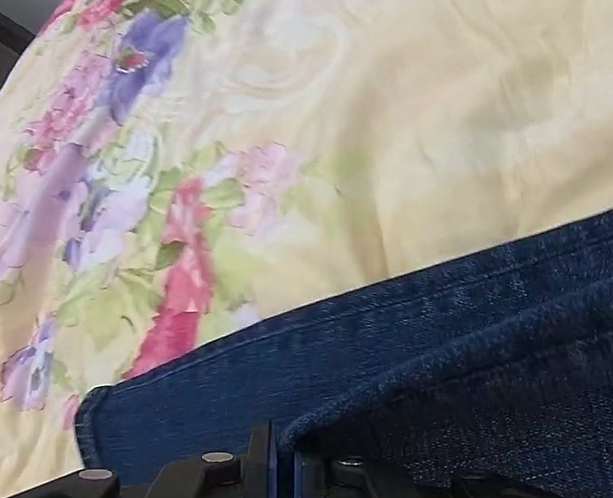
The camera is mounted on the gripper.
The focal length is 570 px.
Tell me: the yellow floral bedspread at pixel (438, 60) or the surface at (87, 11), which is nearer the camera?
The yellow floral bedspread at pixel (438, 60)
Check which of the surface at (392, 253) and the surface at (7, 52) is farther from the camera.
The surface at (7, 52)
the surface at (539, 203) vs the surface at (242, 18), which is further away
The surface at (242, 18)
Estimate the camera's range to the surface at (402, 108).
About 0.228 metres
Give me the range from the camera to the surface at (596, 10).
About 0.196 metres
